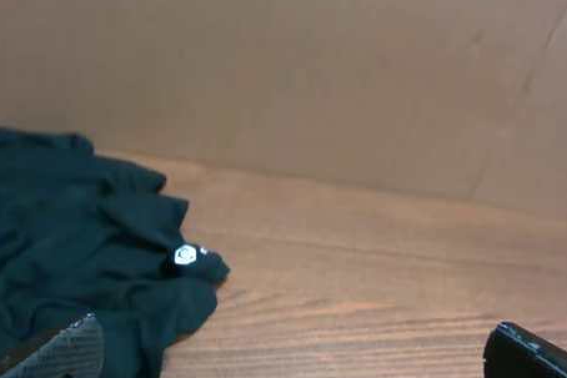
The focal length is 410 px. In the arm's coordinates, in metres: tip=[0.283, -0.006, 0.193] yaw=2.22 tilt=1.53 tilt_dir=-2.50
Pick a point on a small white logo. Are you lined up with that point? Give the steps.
Small white logo: pixel (186, 251)
Where the gripper would land if lowered straight down: below the picture
Error right in the picture: about -0.067 m
Error up in the picture: about 0.226 m
Picture right, in the arm's axes = (cos(yaw), sin(yaw)) = (cos(2.22), sin(2.22)) = (-0.605, 0.797)
Picture up, in the arm's axes = (-sin(yaw), cos(yaw)) = (-0.797, -0.605)
Move = error right * picture right + error up * picture up = -0.067 * (-0.605, 0.797) + 0.226 * (-0.797, -0.605) = (-0.140, -0.190) m
Target = tip + move = (0.283, -0.006) + (-0.140, -0.190) = (0.143, -0.196) m
Length of the move = sqrt((-0.140)^2 + (-0.190)^2) = 0.236 m
Lined up (within 0.02 m)? 0.236 >= 0.02, so no
